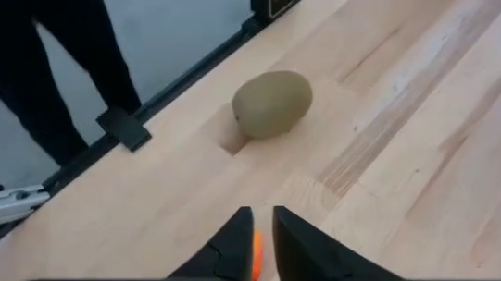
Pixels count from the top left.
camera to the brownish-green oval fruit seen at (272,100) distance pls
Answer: The brownish-green oval fruit seen at (272,100) lies at roughly 25.0 cm from the camera.
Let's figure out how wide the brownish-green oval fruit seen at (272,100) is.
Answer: The brownish-green oval fruit seen at (272,100) measures 7.1 cm across.
